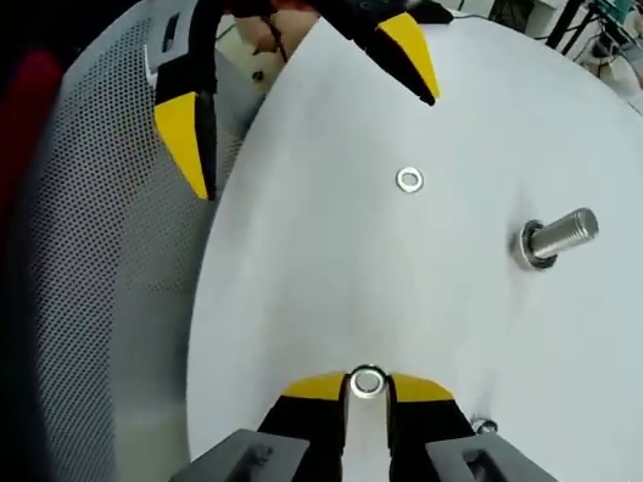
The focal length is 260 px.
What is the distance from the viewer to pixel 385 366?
0.460 feet

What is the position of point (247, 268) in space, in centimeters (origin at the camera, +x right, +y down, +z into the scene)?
(-5.1, 1.8, 17.1)

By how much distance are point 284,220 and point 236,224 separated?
0.037 meters

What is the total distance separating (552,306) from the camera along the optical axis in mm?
129

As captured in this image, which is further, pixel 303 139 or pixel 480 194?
pixel 303 139

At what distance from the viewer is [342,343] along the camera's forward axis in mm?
148

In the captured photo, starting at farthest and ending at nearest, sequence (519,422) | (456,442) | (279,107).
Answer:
(279,107), (519,422), (456,442)

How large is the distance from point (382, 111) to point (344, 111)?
0.032 meters

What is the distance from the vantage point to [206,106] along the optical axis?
9.6 cm

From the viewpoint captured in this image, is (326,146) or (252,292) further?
(326,146)

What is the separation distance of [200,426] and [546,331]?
0.890 ft

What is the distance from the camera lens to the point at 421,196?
16.6 centimetres

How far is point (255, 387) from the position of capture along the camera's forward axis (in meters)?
0.148

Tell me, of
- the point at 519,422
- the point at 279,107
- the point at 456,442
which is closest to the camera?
the point at 456,442

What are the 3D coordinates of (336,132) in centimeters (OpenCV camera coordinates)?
(1.0, -8.6, 19.1)

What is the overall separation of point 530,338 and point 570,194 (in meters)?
0.140

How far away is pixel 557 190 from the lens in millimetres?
151

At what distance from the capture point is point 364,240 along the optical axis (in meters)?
0.164

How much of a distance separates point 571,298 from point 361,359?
174 mm

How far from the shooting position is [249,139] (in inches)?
8.02

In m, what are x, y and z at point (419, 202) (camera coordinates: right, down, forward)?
(0.066, -0.027, 0.165)

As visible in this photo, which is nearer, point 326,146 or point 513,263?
point 513,263

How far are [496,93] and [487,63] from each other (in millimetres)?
60
